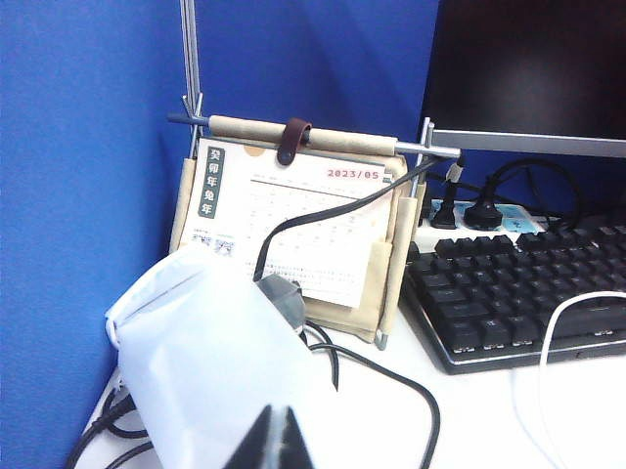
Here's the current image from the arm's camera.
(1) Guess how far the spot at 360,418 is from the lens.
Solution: 29.0 centimeters
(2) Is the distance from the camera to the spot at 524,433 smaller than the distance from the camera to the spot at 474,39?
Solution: yes
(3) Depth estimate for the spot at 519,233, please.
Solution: 47.0 centimeters
